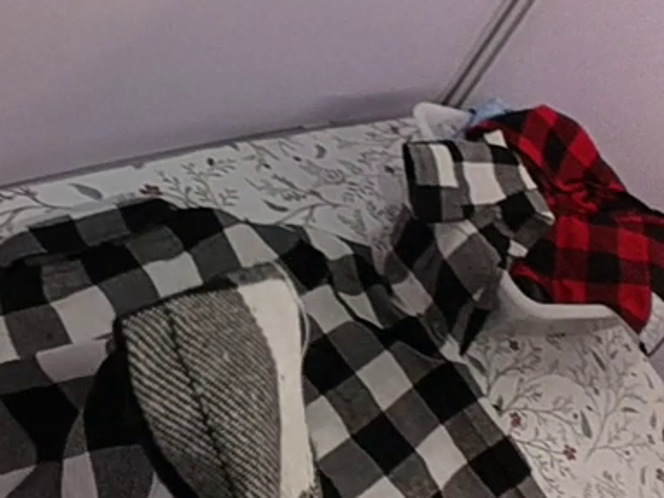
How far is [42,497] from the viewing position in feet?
0.884

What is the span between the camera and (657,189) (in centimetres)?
70.4

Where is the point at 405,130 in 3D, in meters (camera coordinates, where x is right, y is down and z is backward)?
(0.099, -0.156, -0.771)

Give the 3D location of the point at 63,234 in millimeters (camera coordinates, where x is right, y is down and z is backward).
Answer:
(-200, -11, -408)

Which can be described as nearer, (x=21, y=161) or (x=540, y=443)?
(x=21, y=161)

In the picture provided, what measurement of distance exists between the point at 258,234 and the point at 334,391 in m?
0.149

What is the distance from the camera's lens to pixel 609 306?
52.4cm

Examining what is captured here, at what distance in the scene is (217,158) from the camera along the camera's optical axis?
0.564 meters

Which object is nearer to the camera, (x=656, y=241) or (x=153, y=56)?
(x=153, y=56)

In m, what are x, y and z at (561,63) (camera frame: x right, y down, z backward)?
(0.325, -0.256, -0.759)

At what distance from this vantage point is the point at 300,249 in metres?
0.516

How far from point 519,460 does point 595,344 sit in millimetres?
290

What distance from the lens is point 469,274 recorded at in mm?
481

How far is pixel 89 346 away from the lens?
36.6 centimetres

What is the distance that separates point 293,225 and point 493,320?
20.3cm

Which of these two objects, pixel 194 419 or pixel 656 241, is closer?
pixel 194 419

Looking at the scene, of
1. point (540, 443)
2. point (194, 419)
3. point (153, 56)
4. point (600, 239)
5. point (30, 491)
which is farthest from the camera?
point (600, 239)

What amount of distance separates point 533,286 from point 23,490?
1.440 feet

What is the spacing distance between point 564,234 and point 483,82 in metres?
0.355

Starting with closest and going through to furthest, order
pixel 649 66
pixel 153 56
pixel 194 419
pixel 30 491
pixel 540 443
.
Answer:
pixel 194 419 → pixel 30 491 → pixel 153 56 → pixel 540 443 → pixel 649 66

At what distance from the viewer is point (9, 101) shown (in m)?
0.380

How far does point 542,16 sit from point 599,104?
0.483ft

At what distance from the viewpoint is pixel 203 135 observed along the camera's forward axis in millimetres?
578
